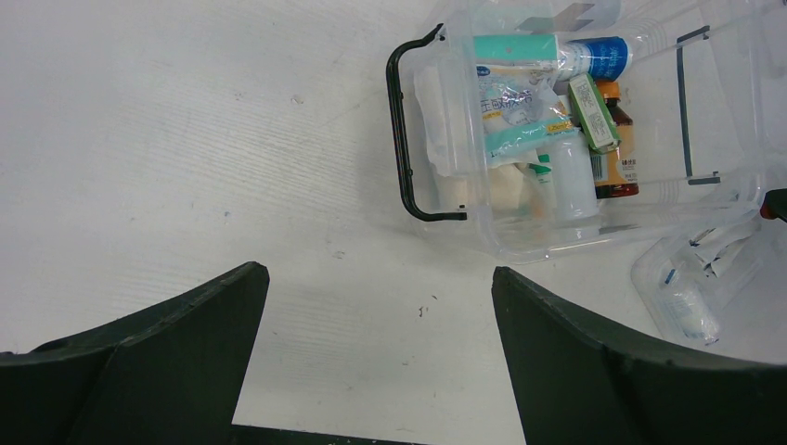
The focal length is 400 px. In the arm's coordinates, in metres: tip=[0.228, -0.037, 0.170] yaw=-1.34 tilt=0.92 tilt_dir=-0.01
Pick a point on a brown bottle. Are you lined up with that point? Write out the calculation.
Brown bottle: at (613, 164)
Where the gripper would land if lowered straight down: (322, 249)
Offset right in the image ~ 0.232 m
Offset up in the image ~ 0.070 m
Image right, in the arm's axes = (cos(yaw), sin(yaw)) = (cos(-1.34), sin(-1.34)) = (0.229, -0.973)
Image up, in the arm's axes = (-sin(yaw), cos(yaw)) = (0.973, 0.229)
Move = offset right * image right + offset up * image up = 0.232 * (0.229, -0.973) + 0.070 * (0.973, 0.229) = (0.121, -0.210) m
Target = tip + move = (0.228, -0.037) + (0.121, -0.210) = (0.349, -0.247) m
Length of the move = sqrt(0.121**2 + (-0.210)**2) = 0.242 m
Lined up (within 0.02 m)? 0.242 >= 0.02, so no
